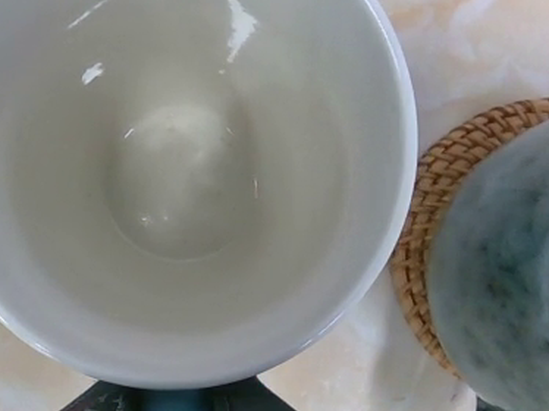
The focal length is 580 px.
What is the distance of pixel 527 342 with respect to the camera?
0.439ft

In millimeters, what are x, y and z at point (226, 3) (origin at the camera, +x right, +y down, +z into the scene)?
(-10, -40, 118)

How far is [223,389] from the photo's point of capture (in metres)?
0.099

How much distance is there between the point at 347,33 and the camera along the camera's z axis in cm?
10.7

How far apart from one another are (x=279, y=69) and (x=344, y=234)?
4.0 cm

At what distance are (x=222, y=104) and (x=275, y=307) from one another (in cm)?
5.8

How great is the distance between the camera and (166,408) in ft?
0.321

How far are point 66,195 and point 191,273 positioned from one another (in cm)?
3.4

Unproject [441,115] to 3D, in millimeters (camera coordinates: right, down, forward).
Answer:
(59, -32, 221)

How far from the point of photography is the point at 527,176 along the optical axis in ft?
0.482

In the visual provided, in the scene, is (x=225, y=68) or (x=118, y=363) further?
(x=225, y=68)

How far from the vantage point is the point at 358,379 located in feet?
0.700

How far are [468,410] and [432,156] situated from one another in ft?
0.310

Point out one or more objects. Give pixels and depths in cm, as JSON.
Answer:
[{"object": "cream cup", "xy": [172, 126], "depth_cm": 14.8}, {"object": "grey-green cup", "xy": [545, 288], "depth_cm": 12.9}]

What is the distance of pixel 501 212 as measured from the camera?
14.8cm

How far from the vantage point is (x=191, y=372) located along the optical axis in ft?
0.314

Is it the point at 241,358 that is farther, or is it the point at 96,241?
the point at 96,241

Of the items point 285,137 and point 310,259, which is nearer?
point 310,259
